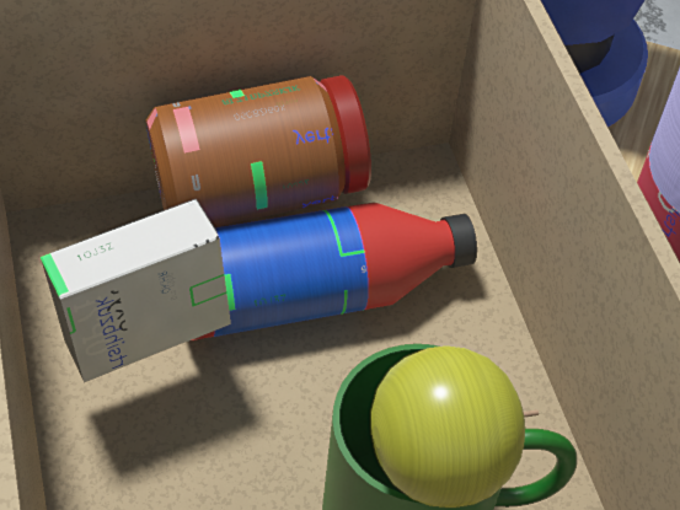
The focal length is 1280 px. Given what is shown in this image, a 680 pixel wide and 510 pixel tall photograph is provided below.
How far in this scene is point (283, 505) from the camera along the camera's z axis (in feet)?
2.172

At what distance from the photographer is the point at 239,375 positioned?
0.709 metres

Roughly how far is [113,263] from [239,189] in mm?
105

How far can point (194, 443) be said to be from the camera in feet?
2.235

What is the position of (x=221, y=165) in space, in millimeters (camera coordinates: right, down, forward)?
(-63, -48, 678)

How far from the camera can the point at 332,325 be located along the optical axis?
73.5 cm

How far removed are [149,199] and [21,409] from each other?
22.7cm

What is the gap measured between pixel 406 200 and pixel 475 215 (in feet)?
0.143

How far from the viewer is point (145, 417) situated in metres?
0.689

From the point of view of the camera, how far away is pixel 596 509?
0.673 metres

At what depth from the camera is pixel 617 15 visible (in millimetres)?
757

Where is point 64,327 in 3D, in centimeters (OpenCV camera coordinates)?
(-13.6, 3.6, 62.6)

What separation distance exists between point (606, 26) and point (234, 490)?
0.351 meters

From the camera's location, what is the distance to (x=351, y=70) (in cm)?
75.3
